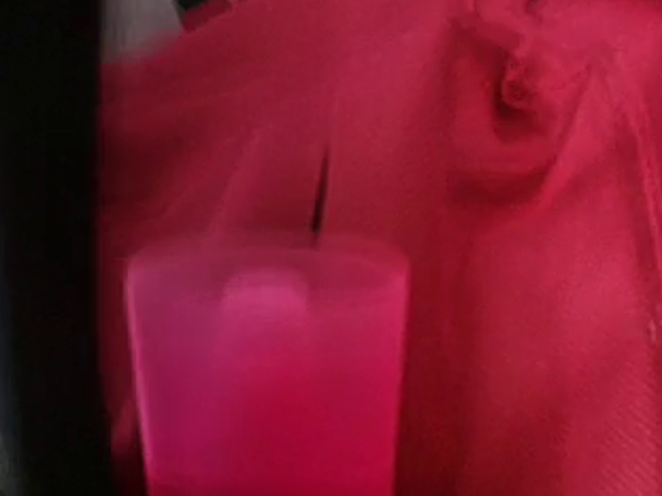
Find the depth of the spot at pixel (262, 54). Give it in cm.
Roughly 17.9 cm.
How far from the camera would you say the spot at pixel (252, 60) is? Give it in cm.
Roughly 18.0 cm.
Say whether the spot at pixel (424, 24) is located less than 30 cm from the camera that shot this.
Yes.
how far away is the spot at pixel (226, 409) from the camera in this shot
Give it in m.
Roughly 0.067 m.
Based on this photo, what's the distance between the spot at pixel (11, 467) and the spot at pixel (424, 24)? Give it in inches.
Roughly 5.4 in.
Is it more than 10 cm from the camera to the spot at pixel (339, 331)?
No.
